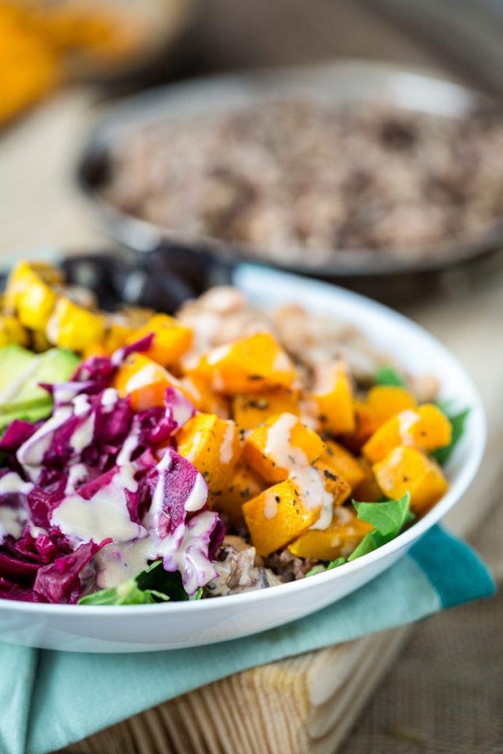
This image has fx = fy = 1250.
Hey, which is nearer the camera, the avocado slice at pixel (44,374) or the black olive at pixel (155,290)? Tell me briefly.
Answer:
The avocado slice sits closer.
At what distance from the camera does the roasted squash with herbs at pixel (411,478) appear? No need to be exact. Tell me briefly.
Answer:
The depth is 37 cm.
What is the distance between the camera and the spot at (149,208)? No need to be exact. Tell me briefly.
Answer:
57 cm, roughly.
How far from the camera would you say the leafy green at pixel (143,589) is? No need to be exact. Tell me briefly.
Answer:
33 cm, roughly.
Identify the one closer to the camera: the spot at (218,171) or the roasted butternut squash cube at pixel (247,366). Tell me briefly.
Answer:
The roasted butternut squash cube at pixel (247,366) is nearer.
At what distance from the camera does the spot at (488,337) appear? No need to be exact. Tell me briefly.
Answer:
Approximately 53 cm.
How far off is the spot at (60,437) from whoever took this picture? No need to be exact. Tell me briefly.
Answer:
The camera is 37 cm from the spot at (60,437).
